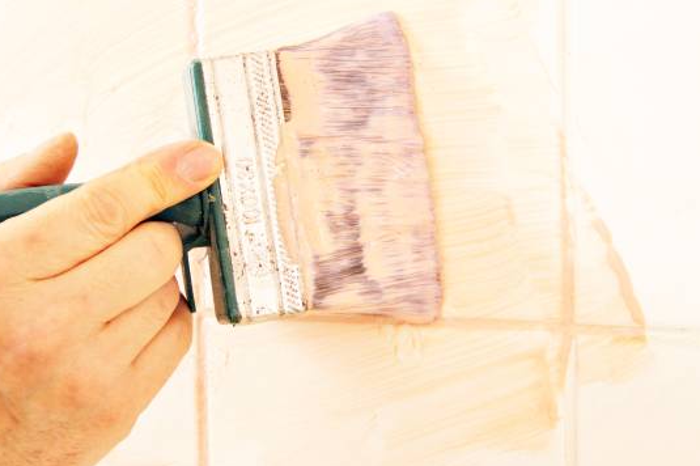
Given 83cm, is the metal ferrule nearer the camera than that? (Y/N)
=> Y
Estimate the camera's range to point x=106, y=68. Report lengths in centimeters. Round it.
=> 53
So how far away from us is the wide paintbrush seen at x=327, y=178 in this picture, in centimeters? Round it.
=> 47
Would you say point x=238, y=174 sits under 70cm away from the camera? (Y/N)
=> Y
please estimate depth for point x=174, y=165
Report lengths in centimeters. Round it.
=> 42
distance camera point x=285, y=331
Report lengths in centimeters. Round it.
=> 51
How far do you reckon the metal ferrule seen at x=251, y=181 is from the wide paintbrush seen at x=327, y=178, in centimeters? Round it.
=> 3
